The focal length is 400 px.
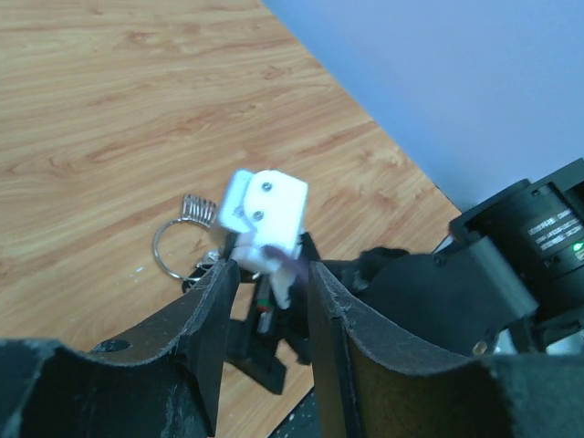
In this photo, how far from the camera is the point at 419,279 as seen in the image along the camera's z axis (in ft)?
0.560

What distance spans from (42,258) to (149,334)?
35.7cm

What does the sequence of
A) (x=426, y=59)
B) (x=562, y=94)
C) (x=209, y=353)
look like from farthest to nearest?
1. (x=426, y=59)
2. (x=562, y=94)
3. (x=209, y=353)

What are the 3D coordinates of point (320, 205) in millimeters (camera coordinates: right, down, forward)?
(42, -20, 599)

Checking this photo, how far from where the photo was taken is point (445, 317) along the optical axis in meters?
0.165

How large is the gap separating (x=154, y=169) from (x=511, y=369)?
0.497 meters

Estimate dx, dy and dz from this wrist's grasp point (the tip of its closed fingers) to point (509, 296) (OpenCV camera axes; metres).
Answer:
(0.095, 0.012, 0.011)

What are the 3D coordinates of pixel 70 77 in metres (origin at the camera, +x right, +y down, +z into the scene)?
(-0.291, -0.187, 0.503)

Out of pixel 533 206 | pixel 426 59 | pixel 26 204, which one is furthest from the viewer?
pixel 426 59

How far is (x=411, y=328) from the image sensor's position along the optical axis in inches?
6.65

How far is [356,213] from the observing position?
627 millimetres

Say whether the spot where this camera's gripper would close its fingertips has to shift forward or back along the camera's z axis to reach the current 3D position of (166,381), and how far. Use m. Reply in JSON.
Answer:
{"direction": "back", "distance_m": 0.093}

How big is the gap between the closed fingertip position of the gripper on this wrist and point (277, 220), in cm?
6.5

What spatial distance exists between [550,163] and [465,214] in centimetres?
60.2

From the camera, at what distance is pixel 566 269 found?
0.686ft

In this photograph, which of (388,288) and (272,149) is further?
(272,149)

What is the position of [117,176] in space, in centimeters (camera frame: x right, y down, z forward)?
(-20.7, -5.0, 45.5)

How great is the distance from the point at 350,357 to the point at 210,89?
24.05 inches

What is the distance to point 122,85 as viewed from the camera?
1.767 feet

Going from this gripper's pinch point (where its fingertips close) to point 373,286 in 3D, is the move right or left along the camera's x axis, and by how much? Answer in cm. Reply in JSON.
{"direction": "right", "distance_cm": 4.5}

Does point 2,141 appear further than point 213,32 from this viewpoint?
No

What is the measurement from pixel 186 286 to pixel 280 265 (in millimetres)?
223

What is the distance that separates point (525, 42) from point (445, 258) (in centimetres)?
67.2

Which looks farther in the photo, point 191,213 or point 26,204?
point 191,213

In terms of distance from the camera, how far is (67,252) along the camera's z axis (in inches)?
14.99

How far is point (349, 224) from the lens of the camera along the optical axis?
60.4 cm

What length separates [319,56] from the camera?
2.994 ft
